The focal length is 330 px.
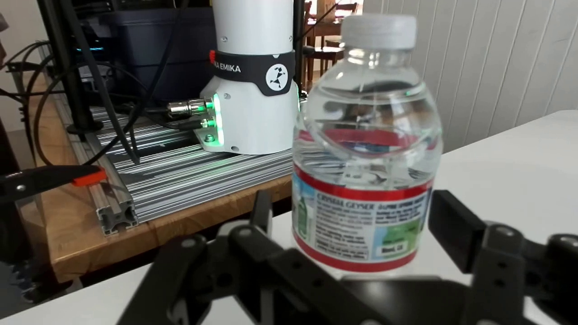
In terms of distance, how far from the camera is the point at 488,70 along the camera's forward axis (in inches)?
48.10

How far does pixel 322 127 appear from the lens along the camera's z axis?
134mm

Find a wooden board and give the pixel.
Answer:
[72,234]

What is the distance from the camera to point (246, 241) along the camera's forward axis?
4.39 inches

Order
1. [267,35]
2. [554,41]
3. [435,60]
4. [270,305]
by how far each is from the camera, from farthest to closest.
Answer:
[435,60], [554,41], [267,35], [270,305]

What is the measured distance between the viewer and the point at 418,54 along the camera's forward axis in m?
1.428

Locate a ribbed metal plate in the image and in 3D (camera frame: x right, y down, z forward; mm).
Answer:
(180,176), at (-154, 16, 462)

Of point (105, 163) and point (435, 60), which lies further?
point (435, 60)

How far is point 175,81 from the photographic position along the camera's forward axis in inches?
28.28

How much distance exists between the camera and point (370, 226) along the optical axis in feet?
0.436

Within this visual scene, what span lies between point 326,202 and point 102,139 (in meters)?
0.534

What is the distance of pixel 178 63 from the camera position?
0.707 m

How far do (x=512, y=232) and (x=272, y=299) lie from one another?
87 mm

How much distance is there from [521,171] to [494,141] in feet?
0.357

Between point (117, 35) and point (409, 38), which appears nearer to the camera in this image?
point (409, 38)

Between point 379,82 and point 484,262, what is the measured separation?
0.073 m

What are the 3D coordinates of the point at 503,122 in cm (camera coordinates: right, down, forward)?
(78.5, -15.7, 122.5)

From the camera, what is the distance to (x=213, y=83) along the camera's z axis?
20.45 inches

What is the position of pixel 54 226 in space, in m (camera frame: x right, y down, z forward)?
(-0.283, 0.074, 0.398)
